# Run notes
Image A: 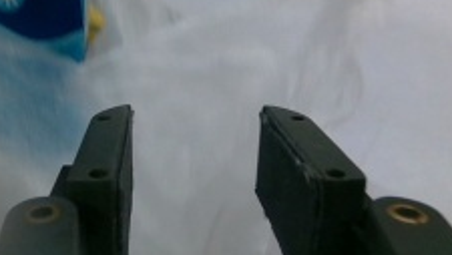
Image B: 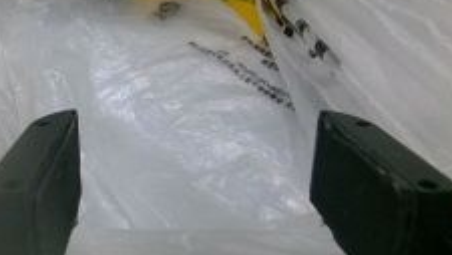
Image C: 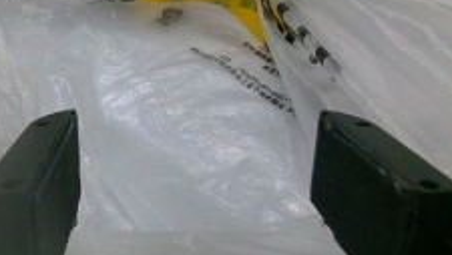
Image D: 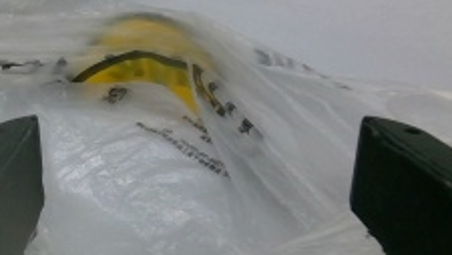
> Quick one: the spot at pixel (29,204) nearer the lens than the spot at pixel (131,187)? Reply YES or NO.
YES
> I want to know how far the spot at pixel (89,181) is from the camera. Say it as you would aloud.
Twenty-one centimetres
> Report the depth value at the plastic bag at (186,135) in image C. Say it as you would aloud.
Nineteen centimetres
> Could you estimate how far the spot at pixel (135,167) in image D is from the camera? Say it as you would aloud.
Twenty-two centimetres
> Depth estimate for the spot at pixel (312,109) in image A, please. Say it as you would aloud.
Twenty-five centimetres
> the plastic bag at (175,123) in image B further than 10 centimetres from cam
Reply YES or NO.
YES
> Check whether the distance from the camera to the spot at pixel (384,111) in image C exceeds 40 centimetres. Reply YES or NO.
NO
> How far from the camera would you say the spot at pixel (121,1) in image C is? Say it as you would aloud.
Twenty-four centimetres
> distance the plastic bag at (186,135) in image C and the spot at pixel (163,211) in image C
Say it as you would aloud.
Four centimetres
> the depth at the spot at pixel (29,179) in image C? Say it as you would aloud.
Seven centimetres
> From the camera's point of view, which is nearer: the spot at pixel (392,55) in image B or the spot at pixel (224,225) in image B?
The spot at pixel (224,225) in image B
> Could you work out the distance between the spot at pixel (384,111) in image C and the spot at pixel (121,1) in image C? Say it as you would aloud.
Fifteen centimetres
